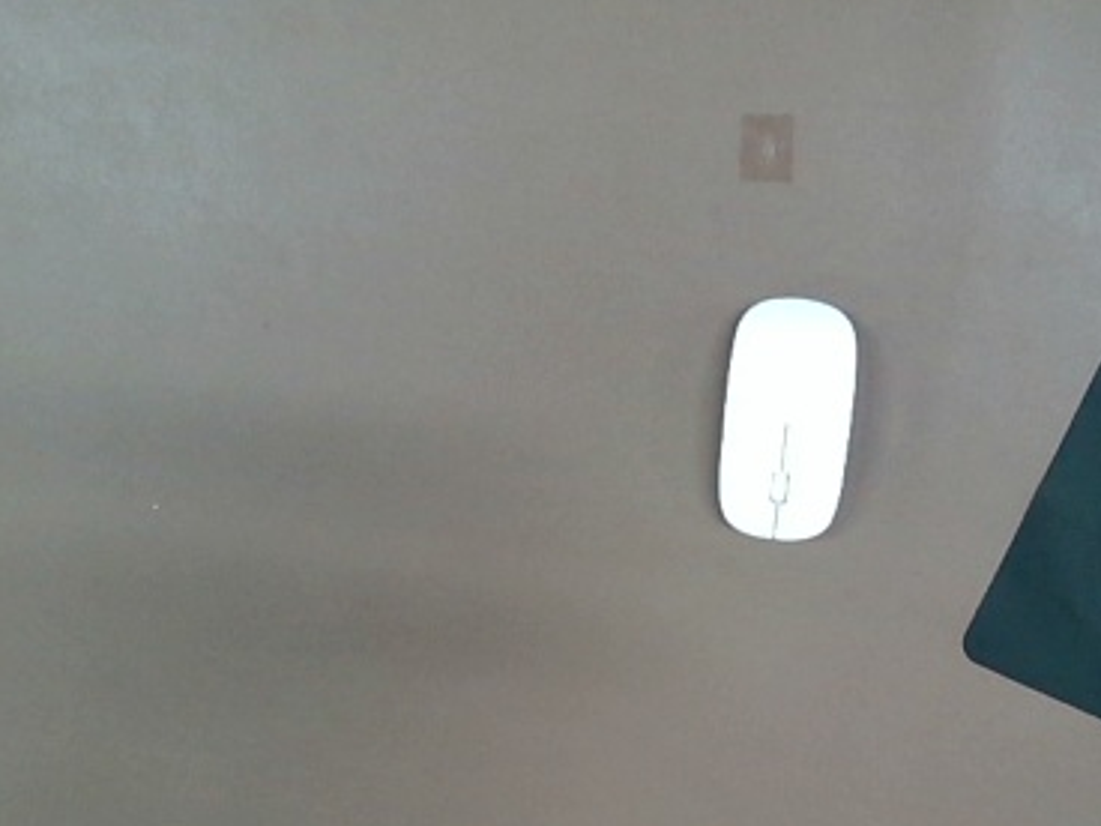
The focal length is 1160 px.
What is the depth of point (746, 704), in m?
0.573
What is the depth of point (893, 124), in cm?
52.4
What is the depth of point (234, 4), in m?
0.533
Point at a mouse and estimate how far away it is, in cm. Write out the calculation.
Location: (791, 366)
Edges: (775, 540), (800, 296)
Span in pixels = √((800 - 775)² + (540 - 296)²) = 245 px
Real span ≈ 11.4 cm
Distance = focal length · real span / span in pixels = 1160 · 11.4 / 245 = 54.0 cm
